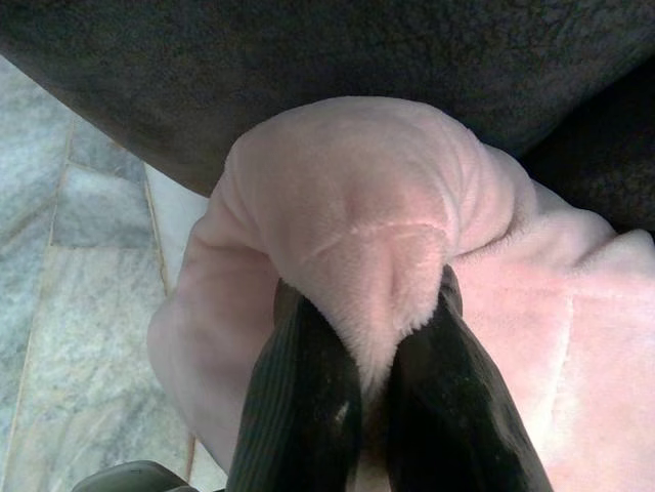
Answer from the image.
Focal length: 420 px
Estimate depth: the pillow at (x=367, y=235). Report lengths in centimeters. Estimated at 5.8 centimeters.
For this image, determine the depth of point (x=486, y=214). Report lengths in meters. 0.114 meters.
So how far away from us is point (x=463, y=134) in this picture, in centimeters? Roughly 11.1 centimeters from the viewpoint.
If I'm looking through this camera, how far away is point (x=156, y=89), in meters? Close to 0.137 meters.
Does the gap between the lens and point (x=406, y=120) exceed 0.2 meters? no
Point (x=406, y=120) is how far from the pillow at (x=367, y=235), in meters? Best guess: 0.048 meters.
